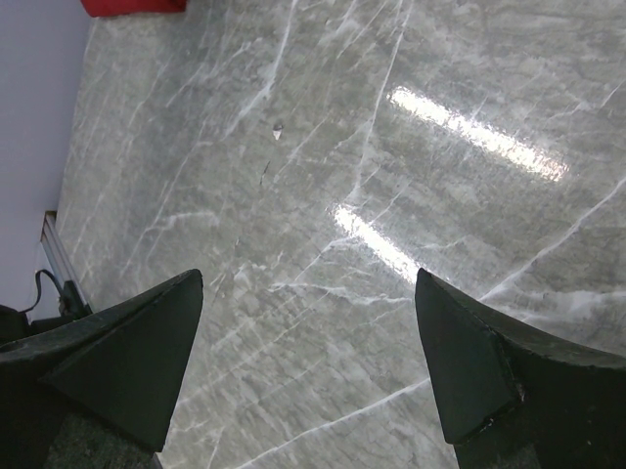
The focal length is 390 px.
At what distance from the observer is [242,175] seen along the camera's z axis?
1.121 ft

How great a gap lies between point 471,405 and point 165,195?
1.351ft

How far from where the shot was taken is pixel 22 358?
0.07 metres

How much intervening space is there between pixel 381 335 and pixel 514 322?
16.0cm

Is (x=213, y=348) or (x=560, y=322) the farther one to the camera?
(x=213, y=348)

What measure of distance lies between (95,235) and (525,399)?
0.65 metres

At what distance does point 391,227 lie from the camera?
0.24m

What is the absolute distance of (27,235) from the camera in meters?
0.78

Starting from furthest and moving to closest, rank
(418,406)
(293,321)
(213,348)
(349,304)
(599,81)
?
1. (213,348)
2. (293,321)
3. (349,304)
4. (418,406)
5. (599,81)

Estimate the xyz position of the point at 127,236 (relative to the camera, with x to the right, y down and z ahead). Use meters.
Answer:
(-0.256, 0.006, 0.508)

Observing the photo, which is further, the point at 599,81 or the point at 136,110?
the point at 136,110

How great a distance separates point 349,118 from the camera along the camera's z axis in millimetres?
262

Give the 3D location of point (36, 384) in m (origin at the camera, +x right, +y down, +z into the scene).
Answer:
(-0.047, 0.025, 0.064)

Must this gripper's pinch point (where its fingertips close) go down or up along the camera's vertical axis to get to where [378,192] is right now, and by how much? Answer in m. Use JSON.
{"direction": "up", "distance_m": 0.044}

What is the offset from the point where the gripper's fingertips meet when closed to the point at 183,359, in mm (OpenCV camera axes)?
(-41, 24, -20)

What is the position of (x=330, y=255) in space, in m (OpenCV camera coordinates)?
(0.007, 0.016, 0.275)

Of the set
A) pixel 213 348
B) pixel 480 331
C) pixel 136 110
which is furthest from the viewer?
pixel 136 110

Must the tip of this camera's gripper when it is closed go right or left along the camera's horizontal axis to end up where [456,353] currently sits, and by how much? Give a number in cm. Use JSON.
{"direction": "right", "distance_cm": 4.2}

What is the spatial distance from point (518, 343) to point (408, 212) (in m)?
0.16

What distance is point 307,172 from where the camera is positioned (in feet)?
0.95

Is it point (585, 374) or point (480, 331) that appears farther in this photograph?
point (480, 331)

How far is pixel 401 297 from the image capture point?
0.777 feet

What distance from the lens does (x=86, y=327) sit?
89 millimetres

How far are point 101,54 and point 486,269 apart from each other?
24.41 inches

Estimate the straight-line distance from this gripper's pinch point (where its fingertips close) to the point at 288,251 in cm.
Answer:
15.5

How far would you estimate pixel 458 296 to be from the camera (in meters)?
0.11
